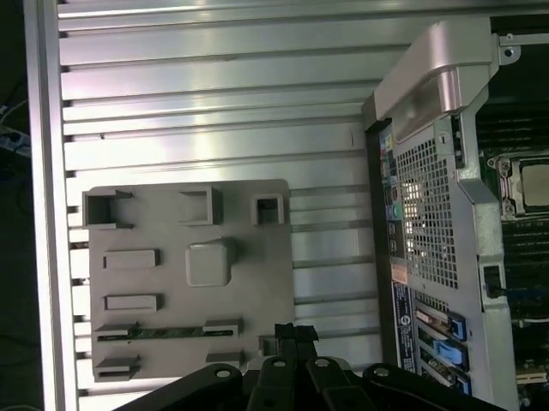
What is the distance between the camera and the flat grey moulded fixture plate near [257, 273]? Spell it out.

thirty-seven centimetres

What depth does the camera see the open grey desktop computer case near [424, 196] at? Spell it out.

twenty-seven centimetres

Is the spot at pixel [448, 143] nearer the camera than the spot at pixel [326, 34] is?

yes

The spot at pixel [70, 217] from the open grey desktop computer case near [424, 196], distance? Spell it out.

thirty-six centimetres

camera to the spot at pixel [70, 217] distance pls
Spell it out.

thirty-seven centimetres

